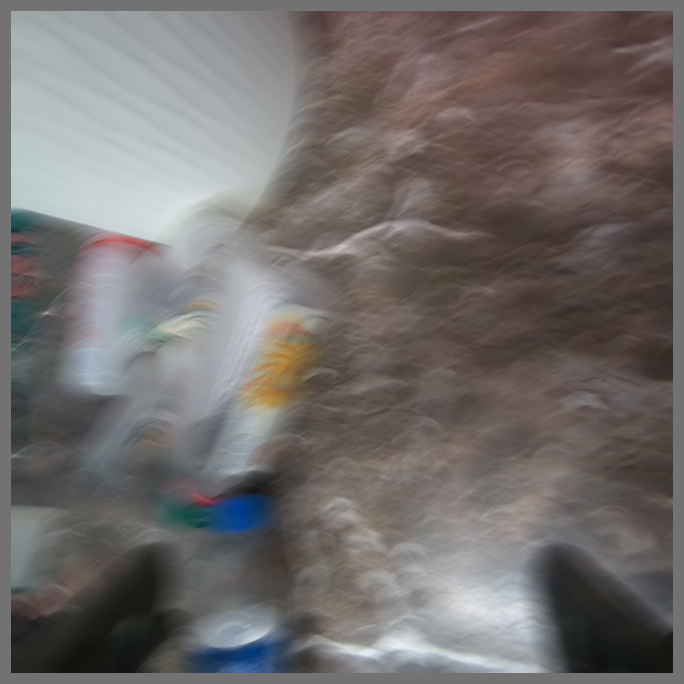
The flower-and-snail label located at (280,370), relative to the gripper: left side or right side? left
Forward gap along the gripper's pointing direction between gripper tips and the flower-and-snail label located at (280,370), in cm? about 12.4cm
